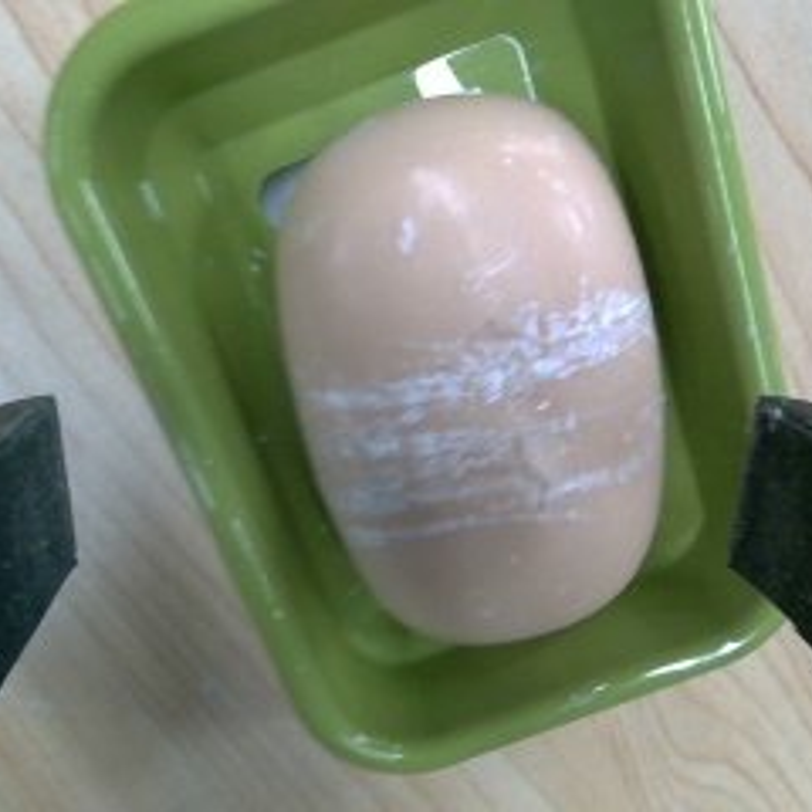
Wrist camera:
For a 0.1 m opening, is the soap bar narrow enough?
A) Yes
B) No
A) Yes
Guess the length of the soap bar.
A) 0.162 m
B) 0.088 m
B) 0.088 m
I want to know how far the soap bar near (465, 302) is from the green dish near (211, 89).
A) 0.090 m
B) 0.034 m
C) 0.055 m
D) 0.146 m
C) 0.055 m
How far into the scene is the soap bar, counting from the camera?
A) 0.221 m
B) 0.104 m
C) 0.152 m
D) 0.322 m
B) 0.104 m
